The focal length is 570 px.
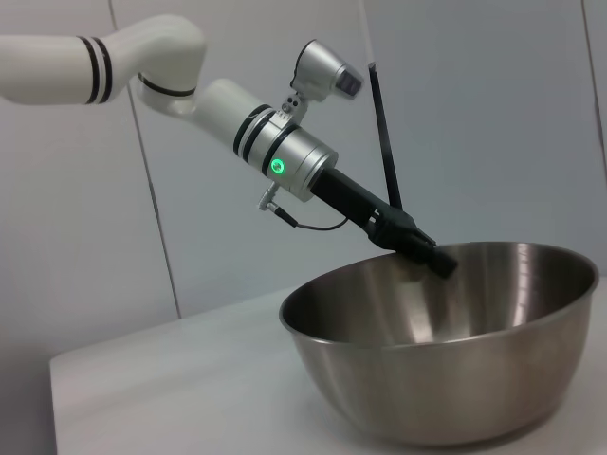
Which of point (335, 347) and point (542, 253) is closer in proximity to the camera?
point (335, 347)

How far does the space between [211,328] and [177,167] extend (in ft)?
0.793

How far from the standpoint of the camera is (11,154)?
77.0cm

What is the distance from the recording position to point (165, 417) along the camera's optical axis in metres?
0.514

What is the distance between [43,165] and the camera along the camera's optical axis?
785 mm

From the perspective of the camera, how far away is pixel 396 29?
861 mm

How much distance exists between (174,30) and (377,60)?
0.490 metres

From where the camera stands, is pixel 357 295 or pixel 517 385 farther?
pixel 357 295

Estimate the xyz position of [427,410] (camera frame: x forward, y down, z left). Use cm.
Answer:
(35.6, 11.2, -7.2)

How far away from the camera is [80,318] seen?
0.816m

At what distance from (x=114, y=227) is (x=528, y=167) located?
0.568 meters

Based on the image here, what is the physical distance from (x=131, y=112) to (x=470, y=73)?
470 mm

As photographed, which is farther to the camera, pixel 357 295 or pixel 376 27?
pixel 376 27

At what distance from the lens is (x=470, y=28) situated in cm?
74.5

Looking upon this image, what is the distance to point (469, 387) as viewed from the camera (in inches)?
13.57

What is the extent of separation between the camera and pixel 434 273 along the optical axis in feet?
1.685

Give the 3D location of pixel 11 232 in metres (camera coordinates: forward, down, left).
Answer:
(0.777, 0.005, 0.399)

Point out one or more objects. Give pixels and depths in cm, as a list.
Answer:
- bowl (445,350): 33.7 cm
